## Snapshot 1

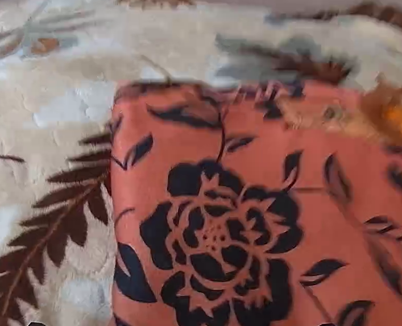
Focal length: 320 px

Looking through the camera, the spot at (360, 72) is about 29cm away.
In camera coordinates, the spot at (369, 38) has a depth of 37cm.
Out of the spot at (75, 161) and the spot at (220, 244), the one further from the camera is the spot at (75, 161).
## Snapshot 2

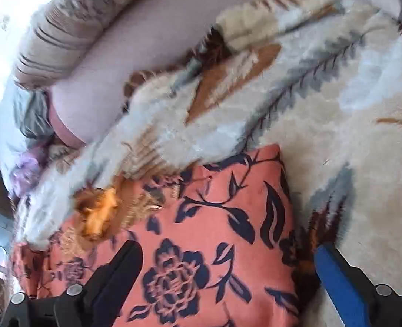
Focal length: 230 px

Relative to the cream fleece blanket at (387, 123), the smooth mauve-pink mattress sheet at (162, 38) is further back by 24cm.
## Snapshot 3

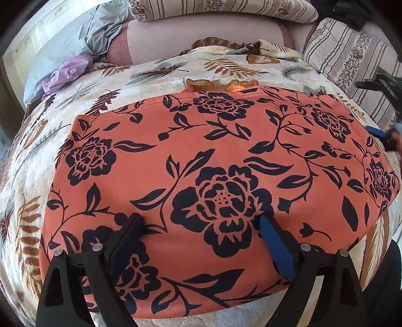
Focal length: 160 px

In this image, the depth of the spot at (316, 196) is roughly 10cm.
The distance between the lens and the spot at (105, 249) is 6cm.
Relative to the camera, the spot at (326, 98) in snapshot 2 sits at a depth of 18cm.
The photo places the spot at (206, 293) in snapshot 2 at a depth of 15cm.
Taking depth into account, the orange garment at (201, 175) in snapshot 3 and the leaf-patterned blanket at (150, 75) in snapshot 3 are 32cm apart.
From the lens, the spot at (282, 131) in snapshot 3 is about 15cm away.
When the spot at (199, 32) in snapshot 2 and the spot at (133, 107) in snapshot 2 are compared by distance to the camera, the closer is the spot at (199, 32) in snapshot 2.
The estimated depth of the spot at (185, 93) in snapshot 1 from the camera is 19cm.
